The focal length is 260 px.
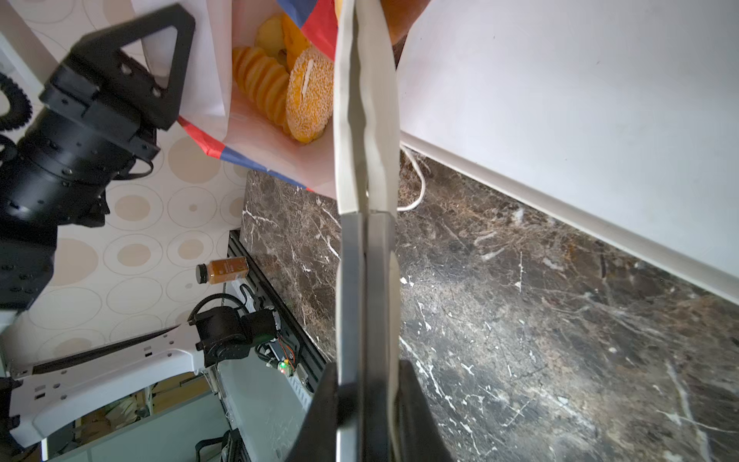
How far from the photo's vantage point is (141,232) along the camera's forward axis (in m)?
0.591

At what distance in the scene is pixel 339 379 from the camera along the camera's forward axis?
0.076 meters

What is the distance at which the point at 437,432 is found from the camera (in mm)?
64

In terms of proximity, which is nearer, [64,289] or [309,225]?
[309,225]

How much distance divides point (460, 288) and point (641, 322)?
0.133 metres

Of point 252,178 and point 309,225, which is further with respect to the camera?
point 252,178

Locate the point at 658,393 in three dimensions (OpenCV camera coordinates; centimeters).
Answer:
(20.1, 10.7, 18.0)

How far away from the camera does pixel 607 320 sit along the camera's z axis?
0.643 feet

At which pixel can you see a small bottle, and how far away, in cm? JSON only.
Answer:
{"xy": [221, 270], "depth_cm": 60.9}

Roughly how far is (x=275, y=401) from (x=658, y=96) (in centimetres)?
73.0

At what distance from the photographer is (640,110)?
6.93 inches

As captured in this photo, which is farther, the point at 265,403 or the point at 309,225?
the point at 265,403

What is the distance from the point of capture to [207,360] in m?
0.435

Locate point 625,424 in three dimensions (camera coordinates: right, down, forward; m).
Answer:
(0.191, 0.137, 0.192)

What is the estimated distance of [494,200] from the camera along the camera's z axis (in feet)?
0.812

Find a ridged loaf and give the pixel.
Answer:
(260, 80)

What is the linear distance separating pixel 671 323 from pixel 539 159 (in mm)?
137

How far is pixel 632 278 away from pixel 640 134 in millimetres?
95

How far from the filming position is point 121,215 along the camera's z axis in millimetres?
553
